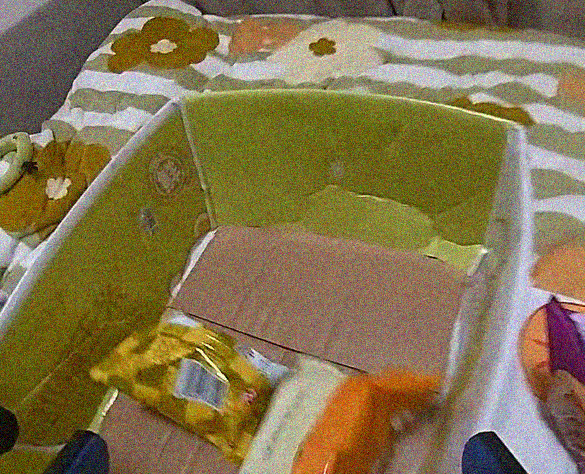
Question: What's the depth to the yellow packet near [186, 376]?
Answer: 0.232 metres.

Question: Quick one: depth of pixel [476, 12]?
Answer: 0.945 metres.

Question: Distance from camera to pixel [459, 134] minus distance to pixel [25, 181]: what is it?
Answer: -0.488 metres.

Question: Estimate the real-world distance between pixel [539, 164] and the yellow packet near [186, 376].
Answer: 0.626 metres.

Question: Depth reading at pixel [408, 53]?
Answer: 0.902 metres.

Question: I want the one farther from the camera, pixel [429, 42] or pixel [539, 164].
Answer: Pixel [429, 42].

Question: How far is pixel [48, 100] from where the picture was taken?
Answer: 1.004 metres.

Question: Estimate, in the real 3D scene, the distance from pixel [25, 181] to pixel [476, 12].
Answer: 1.166 metres.

